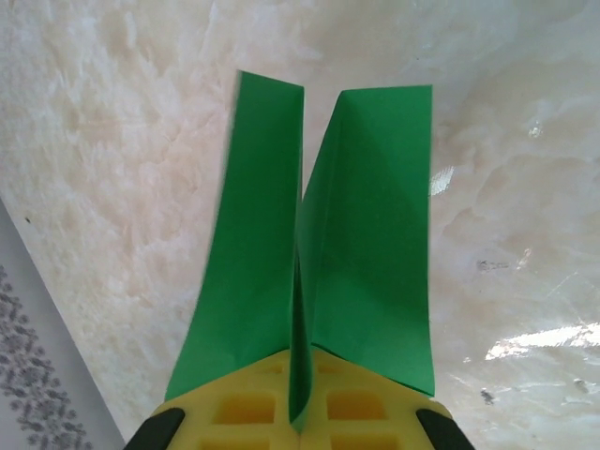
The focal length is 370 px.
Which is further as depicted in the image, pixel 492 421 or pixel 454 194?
pixel 492 421

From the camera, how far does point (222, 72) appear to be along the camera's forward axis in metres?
0.248

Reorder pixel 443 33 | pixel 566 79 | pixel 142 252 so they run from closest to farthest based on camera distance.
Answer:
1. pixel 566 79
2. pixel 443 33
3. pixel 142 252

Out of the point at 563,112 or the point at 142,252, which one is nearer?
the point at 563,112

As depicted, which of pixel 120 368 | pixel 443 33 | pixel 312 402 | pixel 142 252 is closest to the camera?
pixel 312 402

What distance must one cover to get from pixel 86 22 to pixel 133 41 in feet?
0.226

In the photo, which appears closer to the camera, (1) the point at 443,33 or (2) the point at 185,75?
(1) the point at 443,33

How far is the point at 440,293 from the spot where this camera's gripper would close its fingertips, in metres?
0.133

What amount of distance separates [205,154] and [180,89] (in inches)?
2.03

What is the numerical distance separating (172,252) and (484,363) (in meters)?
0.272

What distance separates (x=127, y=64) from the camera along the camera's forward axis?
0.304m

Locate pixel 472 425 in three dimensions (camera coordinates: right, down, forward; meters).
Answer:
(0.100, 0.115, 0.214)

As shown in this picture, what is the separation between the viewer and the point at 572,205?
0.511ft

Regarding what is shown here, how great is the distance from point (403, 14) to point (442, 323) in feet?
0.530

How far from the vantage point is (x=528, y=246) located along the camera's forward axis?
170 millimetres

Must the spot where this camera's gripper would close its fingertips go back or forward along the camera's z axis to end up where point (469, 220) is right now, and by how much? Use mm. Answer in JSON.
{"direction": "forward", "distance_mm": 89}

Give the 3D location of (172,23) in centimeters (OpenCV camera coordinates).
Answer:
(-9.1, -14.6, 26.1)

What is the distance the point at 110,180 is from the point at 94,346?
1.014 feet

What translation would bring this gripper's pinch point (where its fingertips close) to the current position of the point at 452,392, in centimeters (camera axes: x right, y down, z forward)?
(8.9, 6.1, 12.2)

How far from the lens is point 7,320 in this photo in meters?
0.581

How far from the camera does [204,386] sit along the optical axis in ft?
0.237

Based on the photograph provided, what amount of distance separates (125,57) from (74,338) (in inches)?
19.17

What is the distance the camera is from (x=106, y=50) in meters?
0.316

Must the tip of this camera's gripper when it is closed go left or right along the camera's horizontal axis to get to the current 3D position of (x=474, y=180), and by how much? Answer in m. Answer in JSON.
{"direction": "right", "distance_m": 0.083}

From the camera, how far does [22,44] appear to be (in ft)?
1.315

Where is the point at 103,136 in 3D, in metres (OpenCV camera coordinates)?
(-0.193, -0.091, 0.359)

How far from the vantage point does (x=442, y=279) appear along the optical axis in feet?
0.655
